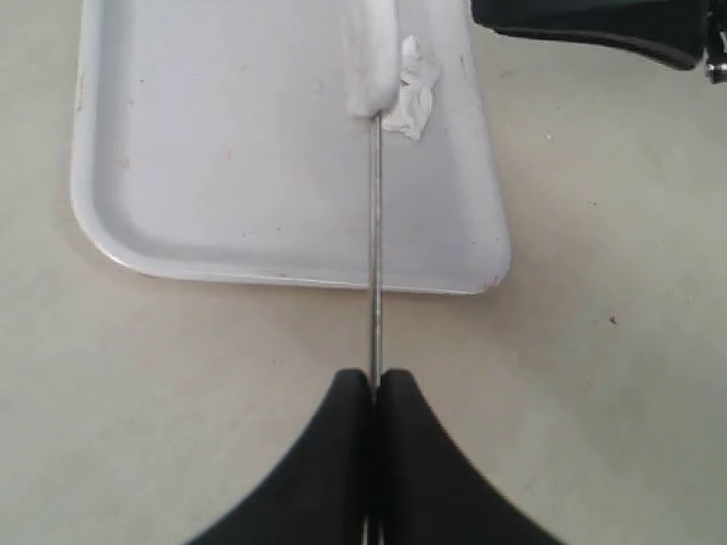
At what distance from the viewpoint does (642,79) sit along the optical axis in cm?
43.4

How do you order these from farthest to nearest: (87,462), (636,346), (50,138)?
(636,346)
(50,138)
(87,462)

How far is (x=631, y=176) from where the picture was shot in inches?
15.14

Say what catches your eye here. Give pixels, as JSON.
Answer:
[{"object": "metal skewer", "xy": [373, 266]}]

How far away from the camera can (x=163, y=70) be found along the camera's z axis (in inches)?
9.71

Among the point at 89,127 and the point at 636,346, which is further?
the point at 636,346

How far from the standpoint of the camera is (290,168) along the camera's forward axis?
26.1 cm

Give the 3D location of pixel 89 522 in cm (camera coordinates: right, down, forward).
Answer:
(-8.2, 7.4, 18.6)

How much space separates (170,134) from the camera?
9.40 inches

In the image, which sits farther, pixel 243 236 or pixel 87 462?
pixel 243 236

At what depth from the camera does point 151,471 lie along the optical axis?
198 mm

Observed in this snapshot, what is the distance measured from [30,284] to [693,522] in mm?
317

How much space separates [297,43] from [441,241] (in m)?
0.117

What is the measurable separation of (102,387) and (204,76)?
0.133 metres

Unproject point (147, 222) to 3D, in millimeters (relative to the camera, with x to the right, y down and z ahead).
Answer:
(-79, -18, 223)

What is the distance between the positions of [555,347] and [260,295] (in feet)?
0.503

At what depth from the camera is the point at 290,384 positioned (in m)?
0.230

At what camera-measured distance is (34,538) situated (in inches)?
7.03
